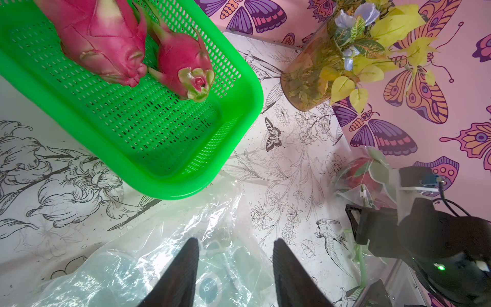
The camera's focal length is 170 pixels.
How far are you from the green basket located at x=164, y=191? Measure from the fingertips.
I'd put it at 12.0 centimetres.

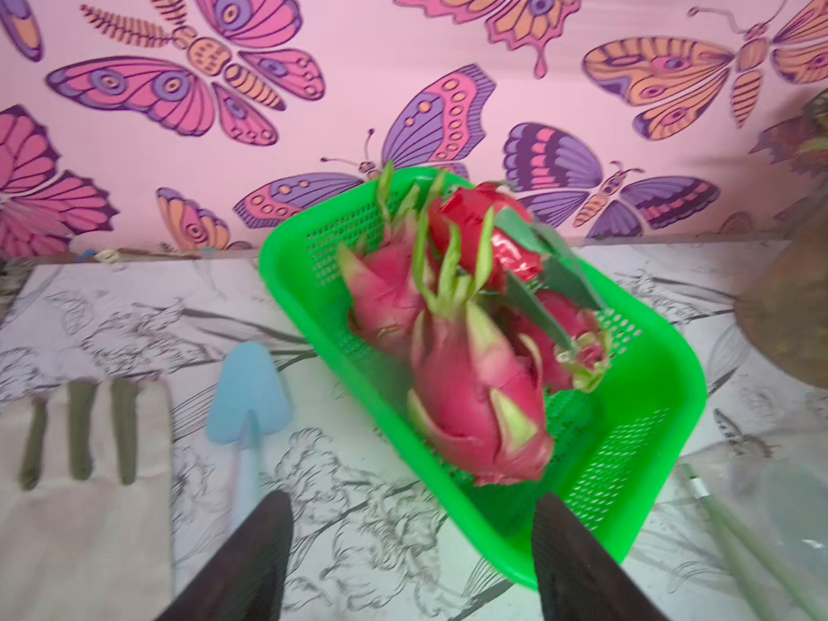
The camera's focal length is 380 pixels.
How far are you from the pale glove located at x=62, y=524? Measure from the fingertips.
I'd put it at 34.7 centimetres.

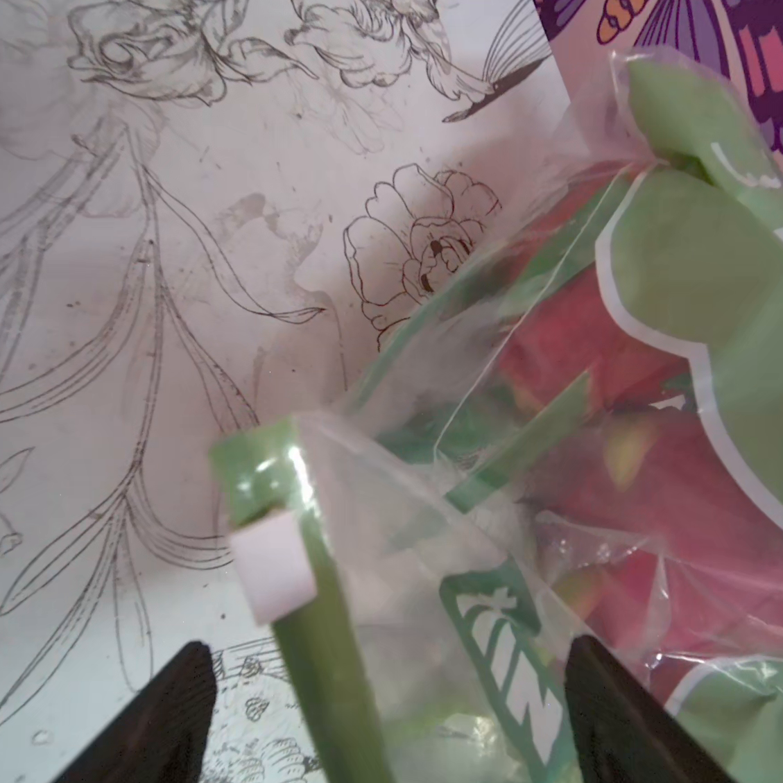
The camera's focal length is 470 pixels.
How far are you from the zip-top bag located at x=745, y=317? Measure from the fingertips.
I'd put it at 13.0 centimetres.

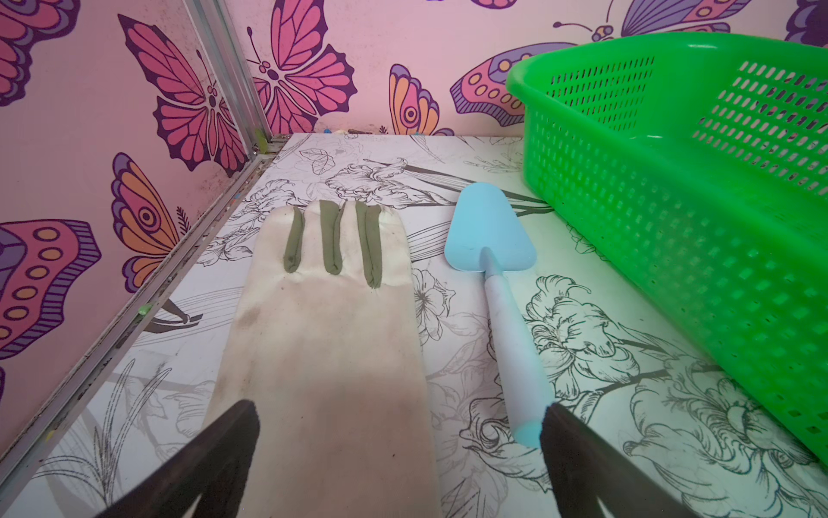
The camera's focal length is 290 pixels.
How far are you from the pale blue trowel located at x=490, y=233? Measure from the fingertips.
I'd put it at 18.5 centimetres.

